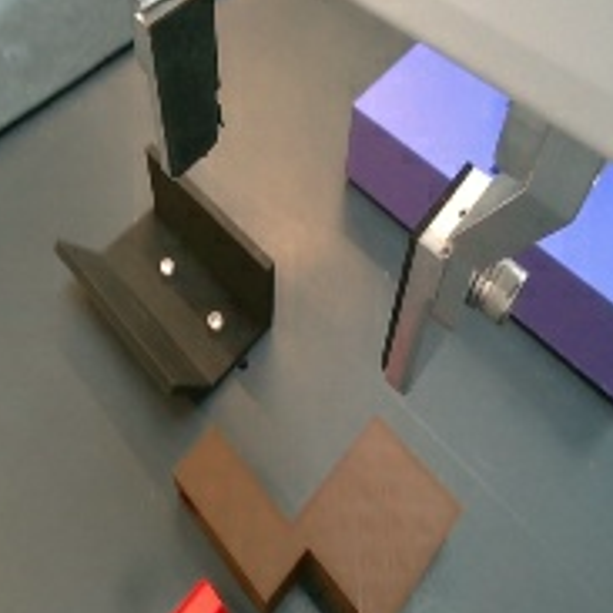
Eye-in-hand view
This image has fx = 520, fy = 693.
> From the lavender board near [427, 132], how far is the fixture near [175, 293]? Give it in centimeters. Digits only.
19.4
> From the spot at pixel [122, 393], how far is the spot at pixel [353, 98]? Give it in centimeters. Digits only.
28.5
> From the spot at pixel [494, 363], how far is the spot at pixel [242, 457]? Give it in centimeters. Digits only.
17.4
> From the spot at pixel [410, 534], how far is the spot at pixel [303, 420]? Give it in centimeters. Digits only.
8.8
> How big is the depth gap between the lavender board near [427, 132] and the spot at pixel [122, 393]? Give it in centimeters. Digits only.
5.3
> How far is the fixture near [175, 293] from where the picture was taken? Give it in centimeters. Digits only.
35.9
> Which is closest to the camera between the spot at pixel [410, 534] and the spot at pixel [303, 420]?
spot at pixel [410, 534]
